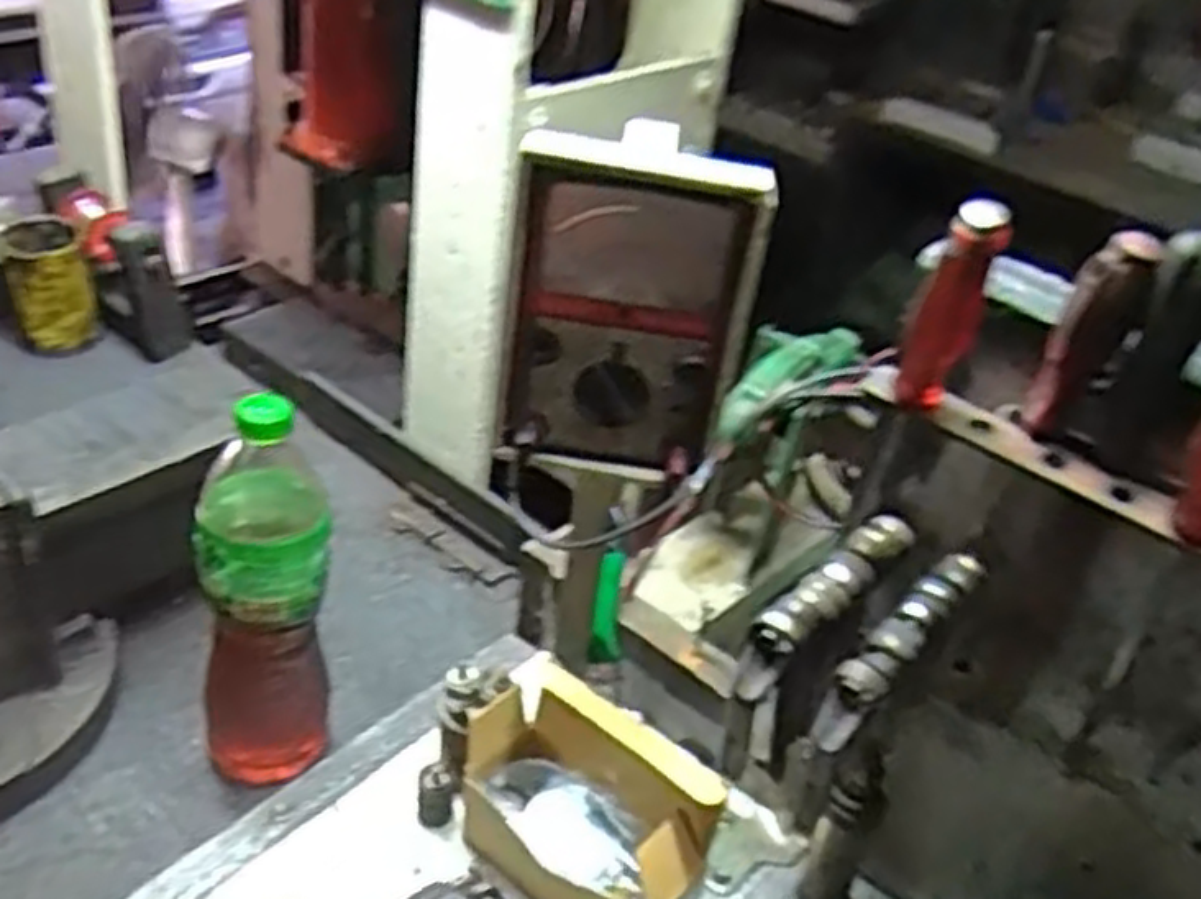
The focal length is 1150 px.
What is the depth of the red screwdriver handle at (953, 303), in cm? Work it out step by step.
Opposite edges: (991, 198), (907, 407)
Actual span ≈ 9.6 cm
Span in pixels = √((991 − 907)² + (407 − 198)²) = 225 px
Depth = focal length × actual span ÷ span in pixels = 1150 × 9.6 ÷ 225 = 49.1 cm
